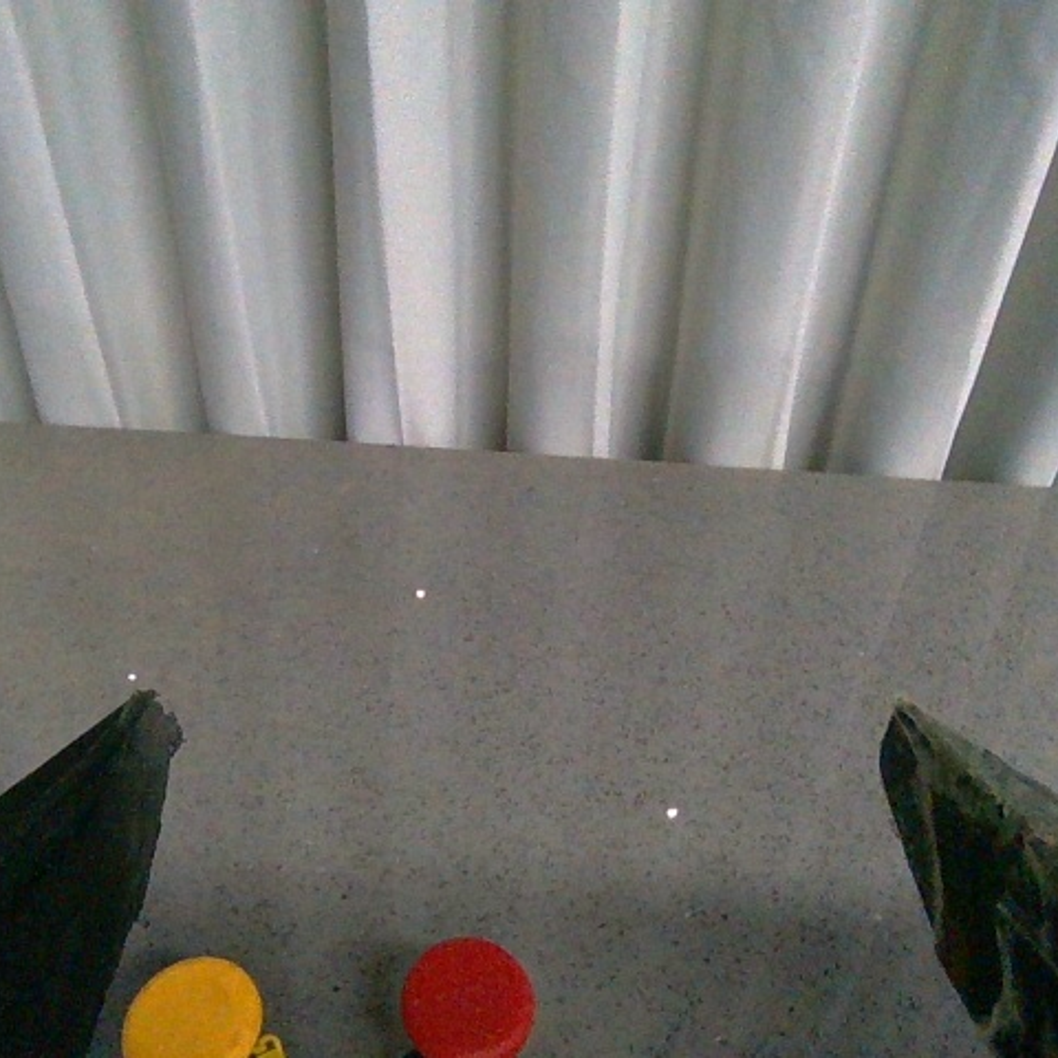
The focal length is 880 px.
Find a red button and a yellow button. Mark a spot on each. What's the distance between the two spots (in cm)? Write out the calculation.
Red button: at (466, 999), depth: about 24.5 cm
Yellow button: at (192, 1017), depth: about 23.9 cm
Offset across the image: about 7.5 cm
Depth offset = 24.5 - 23.9 = 0.6 cm
Distance = sqrt(offset across the image^2 + depth offset^2) = sqrt(7.5^2 + 0.6^2) = 7.5 cm
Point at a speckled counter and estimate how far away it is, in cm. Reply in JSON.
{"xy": [439, 664], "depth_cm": 48.4}
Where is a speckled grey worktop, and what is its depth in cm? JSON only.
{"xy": [616, 598], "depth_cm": 54.2}
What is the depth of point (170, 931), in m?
0.345
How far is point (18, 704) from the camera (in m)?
0.458
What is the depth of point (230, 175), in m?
0.603
